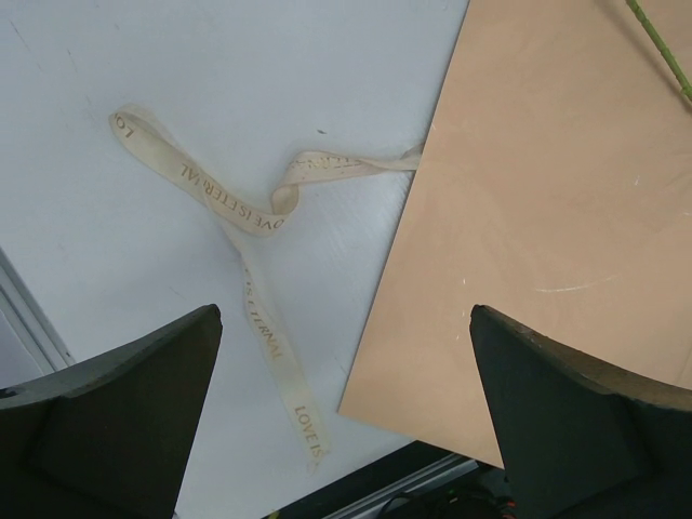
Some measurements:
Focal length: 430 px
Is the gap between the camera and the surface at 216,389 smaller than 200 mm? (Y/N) N
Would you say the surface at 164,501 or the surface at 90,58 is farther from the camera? I'd go with the surface at 90,58.
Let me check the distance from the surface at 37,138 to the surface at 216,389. About 258 mm apart.
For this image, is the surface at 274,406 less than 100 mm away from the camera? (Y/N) N
